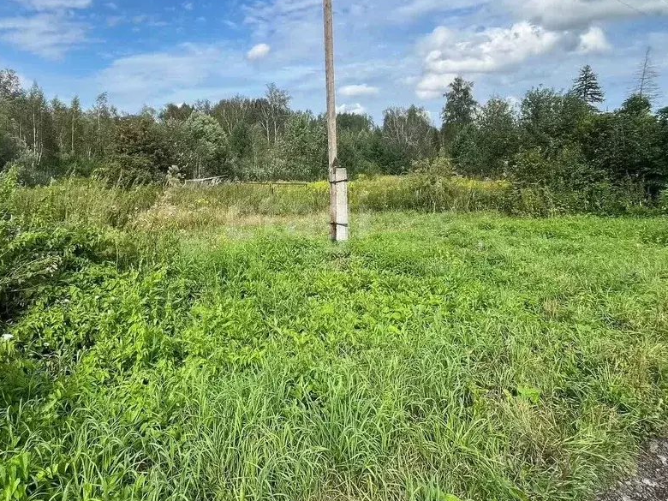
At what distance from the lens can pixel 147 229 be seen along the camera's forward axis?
20.5 feet

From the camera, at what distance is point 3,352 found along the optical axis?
7.09 feet

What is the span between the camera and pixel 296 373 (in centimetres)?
309

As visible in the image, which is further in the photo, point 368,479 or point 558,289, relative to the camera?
point 558,289

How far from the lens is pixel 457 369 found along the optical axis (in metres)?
3.28

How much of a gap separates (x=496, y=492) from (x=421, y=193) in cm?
1342

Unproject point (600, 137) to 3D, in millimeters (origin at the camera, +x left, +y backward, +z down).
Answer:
(-8247, -13734, -3562)

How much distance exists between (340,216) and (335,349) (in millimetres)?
4101

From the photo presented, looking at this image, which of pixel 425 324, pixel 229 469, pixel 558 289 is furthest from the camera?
pixel 558 289

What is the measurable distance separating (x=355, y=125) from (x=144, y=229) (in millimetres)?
60248

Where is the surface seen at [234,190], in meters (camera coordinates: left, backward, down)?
(3.65, -15.03, -2.19)

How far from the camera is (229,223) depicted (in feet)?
35.1

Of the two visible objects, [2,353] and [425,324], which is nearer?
[2,353]

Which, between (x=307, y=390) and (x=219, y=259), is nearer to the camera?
(x=307, y=390)

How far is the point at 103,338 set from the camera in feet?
11.0

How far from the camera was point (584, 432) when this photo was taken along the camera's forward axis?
9.34ft

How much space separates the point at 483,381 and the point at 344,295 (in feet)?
6.07

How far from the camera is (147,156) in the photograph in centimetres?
2318

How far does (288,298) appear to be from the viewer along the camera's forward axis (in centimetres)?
459

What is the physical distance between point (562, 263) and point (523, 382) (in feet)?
12.4

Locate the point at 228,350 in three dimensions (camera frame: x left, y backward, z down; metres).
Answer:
(0.84, -3.34, 0.78)

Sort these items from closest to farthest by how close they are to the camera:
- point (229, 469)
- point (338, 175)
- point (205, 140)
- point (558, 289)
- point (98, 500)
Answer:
point (98, 500)
point (229, 469)
point (558, 289)
point (338, 175)
point (205, 140)

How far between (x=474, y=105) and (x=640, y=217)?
125ft
